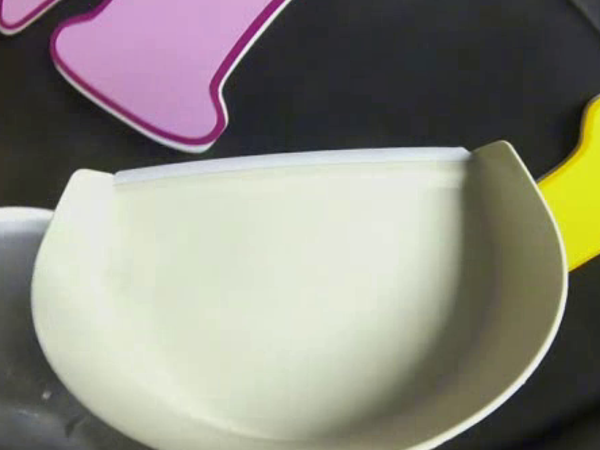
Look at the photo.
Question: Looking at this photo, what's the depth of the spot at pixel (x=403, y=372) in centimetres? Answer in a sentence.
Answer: From where the picture was taken, the spot at pixel (x=403, y=372) is about 15.0 centimetres away.

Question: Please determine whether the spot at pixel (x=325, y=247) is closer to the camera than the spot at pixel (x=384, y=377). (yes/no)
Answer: no

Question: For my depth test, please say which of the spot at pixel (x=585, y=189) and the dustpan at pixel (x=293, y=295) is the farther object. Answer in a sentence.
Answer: Of the pair the spot at pixel (x=585, y=189) and the dustpan at pixel (x=293, y=295), the one farther out is the spot at pixel (x=585, y=189).

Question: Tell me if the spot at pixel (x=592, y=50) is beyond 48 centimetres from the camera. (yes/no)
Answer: no

